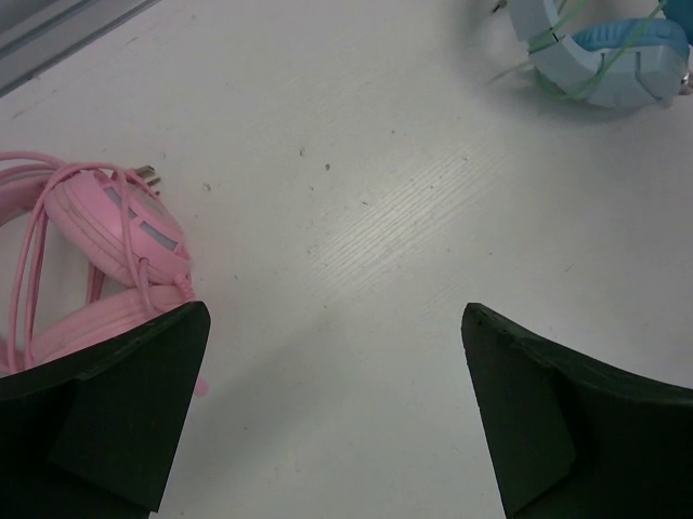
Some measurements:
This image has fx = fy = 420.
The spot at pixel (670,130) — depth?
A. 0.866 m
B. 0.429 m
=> B
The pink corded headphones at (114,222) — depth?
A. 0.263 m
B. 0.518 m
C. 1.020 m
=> A
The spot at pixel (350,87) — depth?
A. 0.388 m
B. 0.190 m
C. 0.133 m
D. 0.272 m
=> A
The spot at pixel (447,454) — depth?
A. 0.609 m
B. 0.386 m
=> B
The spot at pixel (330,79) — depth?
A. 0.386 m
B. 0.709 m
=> A
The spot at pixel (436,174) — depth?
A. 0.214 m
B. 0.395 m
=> B
